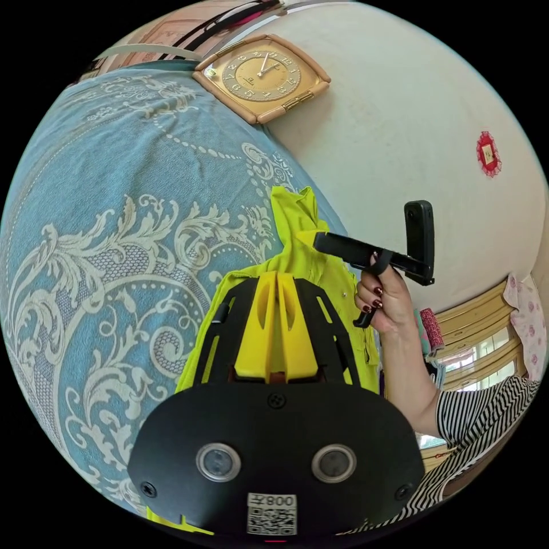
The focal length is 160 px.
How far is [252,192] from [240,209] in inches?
2.60

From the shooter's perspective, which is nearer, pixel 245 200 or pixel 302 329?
pixel 302 329

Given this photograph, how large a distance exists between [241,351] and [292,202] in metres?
0.332

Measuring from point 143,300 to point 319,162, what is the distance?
2.416 feet

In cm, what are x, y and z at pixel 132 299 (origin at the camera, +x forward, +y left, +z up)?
(9.4, 11.1, -1.5)

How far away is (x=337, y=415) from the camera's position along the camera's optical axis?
0.041 meters

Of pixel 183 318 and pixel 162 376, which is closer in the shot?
pixel 162 376

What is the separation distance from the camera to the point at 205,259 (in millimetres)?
158

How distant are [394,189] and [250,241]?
0.730 meters

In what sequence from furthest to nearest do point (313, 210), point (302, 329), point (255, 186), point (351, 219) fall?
1. point (351, 219)
2. point (313, 210)
3. point (255, 186)
4. point (302, 329)

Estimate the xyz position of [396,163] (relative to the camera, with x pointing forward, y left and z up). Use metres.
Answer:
(0.447, -0.505, 0.487)

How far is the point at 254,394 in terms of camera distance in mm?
49

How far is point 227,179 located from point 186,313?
214 mm

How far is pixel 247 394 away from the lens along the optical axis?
0.048m

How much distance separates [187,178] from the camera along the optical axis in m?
0.165

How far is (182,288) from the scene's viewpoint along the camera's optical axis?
128mm

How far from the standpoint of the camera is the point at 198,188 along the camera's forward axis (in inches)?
6.93

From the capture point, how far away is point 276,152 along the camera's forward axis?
0.435 metres

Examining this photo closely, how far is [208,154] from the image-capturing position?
0.676 ft

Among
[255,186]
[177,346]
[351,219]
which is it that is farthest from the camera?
[351,219]

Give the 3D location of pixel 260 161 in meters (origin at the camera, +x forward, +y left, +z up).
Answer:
(0.336, 0.038, 0.294)

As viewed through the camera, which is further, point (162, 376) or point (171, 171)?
point (171, 171)

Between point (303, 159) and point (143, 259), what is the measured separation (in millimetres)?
712
